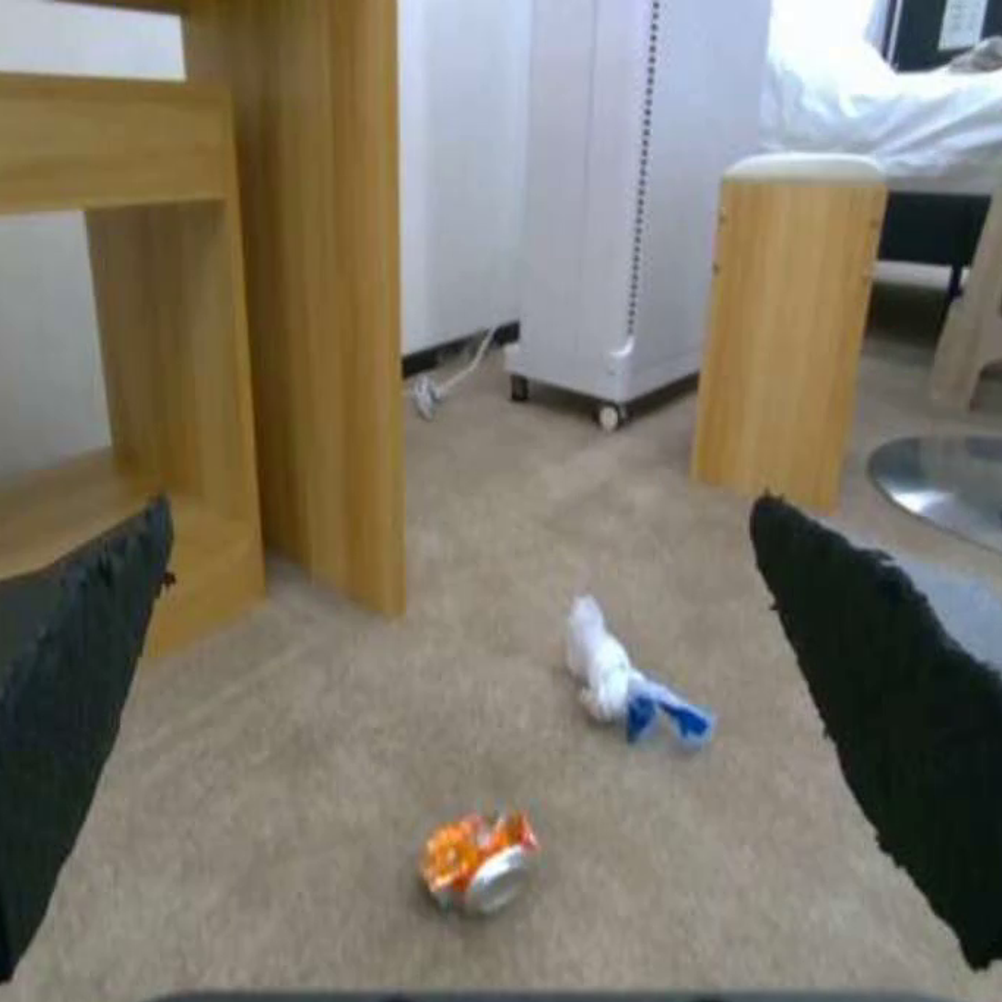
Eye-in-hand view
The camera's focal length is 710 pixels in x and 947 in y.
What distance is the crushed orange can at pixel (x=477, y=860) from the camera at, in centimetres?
I'd say 55.5 centimetres.
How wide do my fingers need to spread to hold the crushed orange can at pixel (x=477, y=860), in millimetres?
About 89 millimetres.
